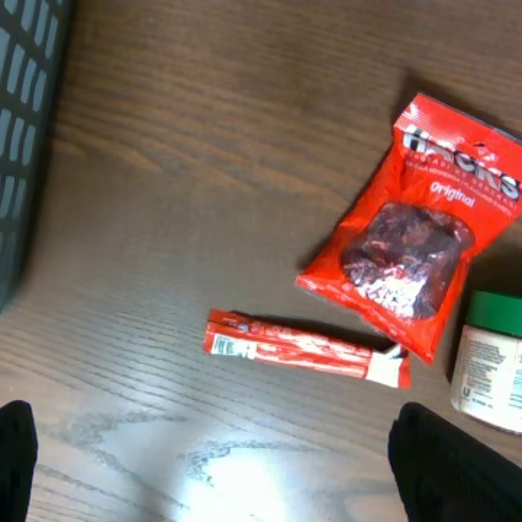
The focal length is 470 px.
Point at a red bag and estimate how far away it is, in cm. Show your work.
Pixel: (461, 176)
Edge pixels: (368, 320), (490, 127)
Span in the image = √((490 - 368)² + (320 - 127)²) = 228 px
Real span ≈ 15.3 cm
Depth = focal length · real span / span in the image = 470 · 15.3 / 228 = 31.5 cm
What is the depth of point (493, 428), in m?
0.353
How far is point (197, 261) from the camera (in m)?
0.360
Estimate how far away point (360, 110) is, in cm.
34.7
